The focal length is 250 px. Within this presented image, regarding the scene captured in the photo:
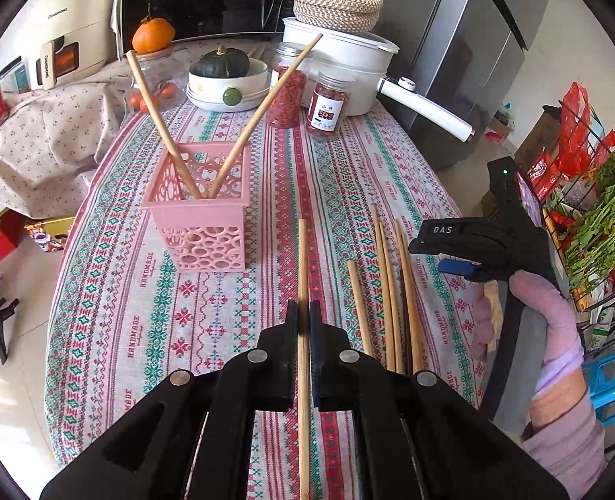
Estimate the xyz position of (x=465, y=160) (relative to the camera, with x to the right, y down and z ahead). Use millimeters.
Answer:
(968, -544, 1217)

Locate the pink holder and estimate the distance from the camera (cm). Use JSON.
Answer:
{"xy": [202, 226], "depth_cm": 17.1}

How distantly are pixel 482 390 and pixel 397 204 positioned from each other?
28.0 cm

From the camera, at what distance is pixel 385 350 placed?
0.720 feet

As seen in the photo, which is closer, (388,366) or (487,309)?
(487,309)

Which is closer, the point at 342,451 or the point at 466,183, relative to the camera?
the point at 342,451

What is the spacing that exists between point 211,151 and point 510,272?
9.91 inches

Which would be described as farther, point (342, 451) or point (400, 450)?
point (342, 451)

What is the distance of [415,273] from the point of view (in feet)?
0.913

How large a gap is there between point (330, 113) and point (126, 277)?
0.356 metres

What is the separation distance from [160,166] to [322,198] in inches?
8.10

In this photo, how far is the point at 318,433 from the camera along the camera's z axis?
0.544 ft

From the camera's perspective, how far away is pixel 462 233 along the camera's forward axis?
167 millimetres

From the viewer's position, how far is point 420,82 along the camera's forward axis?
46.9 centimetres

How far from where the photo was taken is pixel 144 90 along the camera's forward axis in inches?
5.58

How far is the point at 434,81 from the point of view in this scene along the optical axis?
441 millimetres

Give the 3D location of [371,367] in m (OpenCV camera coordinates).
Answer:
(0.020, 0.036, 0.068)

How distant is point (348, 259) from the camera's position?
272mm
